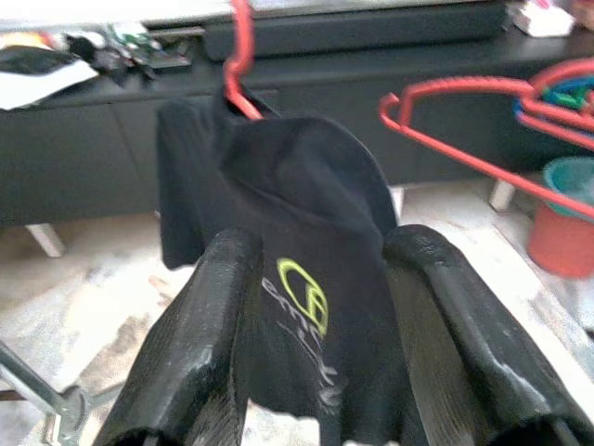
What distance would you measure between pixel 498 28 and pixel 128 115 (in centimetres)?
96.8

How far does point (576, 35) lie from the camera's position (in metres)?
1.003

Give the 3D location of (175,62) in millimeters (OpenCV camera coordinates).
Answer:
(-307, -408, 939)

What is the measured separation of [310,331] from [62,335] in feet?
3.097

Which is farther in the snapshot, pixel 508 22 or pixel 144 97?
pixel 508 22

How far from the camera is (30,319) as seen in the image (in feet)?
3.466

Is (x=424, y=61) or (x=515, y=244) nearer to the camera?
(x=424, y=61)

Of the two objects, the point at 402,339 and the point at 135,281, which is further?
the point at 135,281

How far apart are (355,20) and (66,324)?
3.626ft

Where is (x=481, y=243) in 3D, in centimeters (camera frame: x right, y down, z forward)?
(57.6, 5.6, 118.7)

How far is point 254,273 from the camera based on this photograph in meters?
0.081

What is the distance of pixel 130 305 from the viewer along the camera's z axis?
1.065 m

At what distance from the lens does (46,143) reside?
899 millimetres

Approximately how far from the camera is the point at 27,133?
2.885 feet

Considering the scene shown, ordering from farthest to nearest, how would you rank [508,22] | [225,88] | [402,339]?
[508,22]
[225,88]
[402,339]

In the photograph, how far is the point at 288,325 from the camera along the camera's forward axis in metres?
0.380

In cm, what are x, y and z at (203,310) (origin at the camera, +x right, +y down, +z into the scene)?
(-1.6, 1.4, 6.3)

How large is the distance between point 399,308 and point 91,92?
38.56 inches

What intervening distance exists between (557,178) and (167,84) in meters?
1.081

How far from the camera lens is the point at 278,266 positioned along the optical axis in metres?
0.316

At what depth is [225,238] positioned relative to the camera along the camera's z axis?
86 mm

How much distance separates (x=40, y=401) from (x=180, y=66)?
762 millimetres

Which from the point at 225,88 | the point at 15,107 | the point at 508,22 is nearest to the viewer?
the point at 225,88
